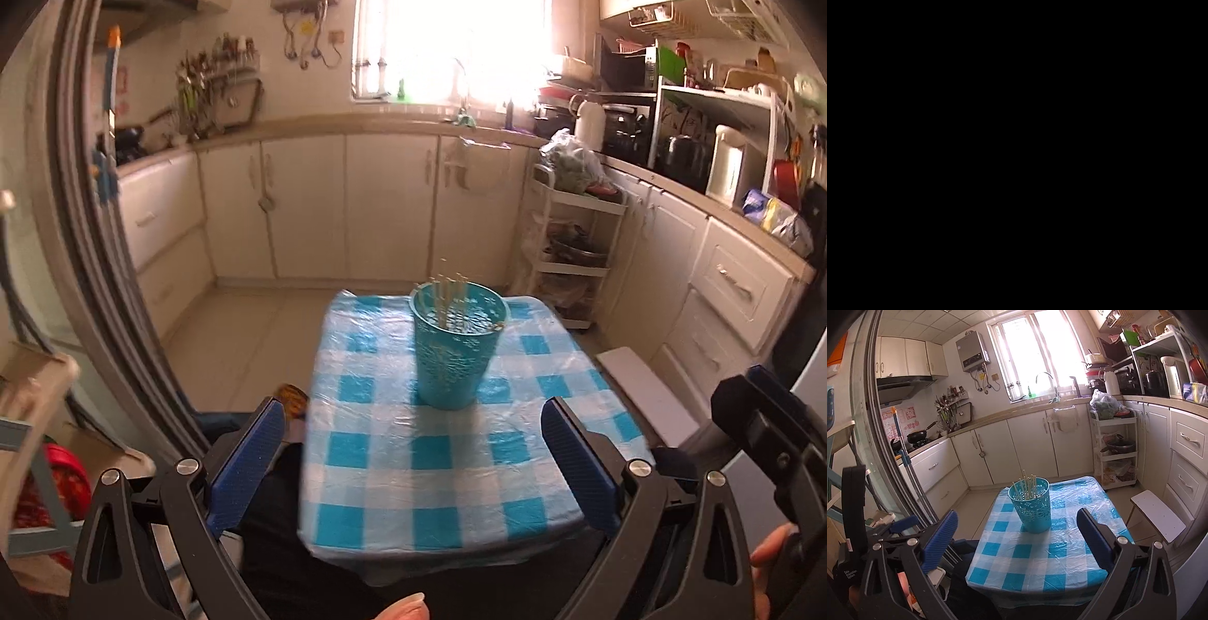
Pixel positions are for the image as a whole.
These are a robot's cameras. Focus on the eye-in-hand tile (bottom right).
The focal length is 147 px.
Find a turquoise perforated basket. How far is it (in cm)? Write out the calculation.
Pixel: (1033, 508)
Endpoints: (1016, 511), (1050, 502)
Size in the image = √((1050 − 1016)² + (511 − 502)²) = 35 px
Physical size ≈ 10.4 cm
Distance from the camera = focal length × physical size / size in the image = 147 × 10.4 / 35 = 43.7 cm
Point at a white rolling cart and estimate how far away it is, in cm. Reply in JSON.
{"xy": [1120, 456], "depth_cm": 93.6}
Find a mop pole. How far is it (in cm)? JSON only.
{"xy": [905, 458], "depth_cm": 54.9}
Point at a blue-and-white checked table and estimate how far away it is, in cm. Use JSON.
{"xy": [1041, 556], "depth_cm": 37.5}
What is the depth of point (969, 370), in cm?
154.0
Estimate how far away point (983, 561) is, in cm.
39.7
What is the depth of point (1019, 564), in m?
0.36
